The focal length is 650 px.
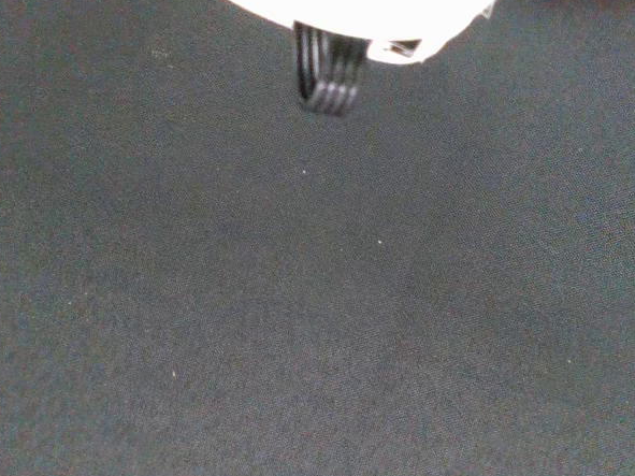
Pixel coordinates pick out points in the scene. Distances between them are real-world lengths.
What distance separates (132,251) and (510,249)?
0.439 feet

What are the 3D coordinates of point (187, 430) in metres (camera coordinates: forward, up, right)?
(0.231, -0.068, -0.046)

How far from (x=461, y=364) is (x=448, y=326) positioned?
14 millimetres

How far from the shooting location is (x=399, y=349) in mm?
232

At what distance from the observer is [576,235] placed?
23.4cm

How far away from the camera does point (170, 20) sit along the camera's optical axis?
0.235 m

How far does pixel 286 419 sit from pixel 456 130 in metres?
0.119

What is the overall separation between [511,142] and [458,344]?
0.244 ft

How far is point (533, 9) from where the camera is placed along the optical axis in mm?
235

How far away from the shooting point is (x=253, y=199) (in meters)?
0.233

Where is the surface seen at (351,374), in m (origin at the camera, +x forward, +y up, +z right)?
(0.232, -0.048, 0.012)

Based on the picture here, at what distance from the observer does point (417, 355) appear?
0.762 feet

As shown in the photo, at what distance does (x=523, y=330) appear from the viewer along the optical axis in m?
0.233

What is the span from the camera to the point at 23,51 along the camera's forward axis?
0.768ft

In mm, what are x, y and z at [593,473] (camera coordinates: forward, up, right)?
(232, -83, 97)

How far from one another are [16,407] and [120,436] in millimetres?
38

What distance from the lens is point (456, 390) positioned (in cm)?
23.2

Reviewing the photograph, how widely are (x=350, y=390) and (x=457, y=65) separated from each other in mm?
122
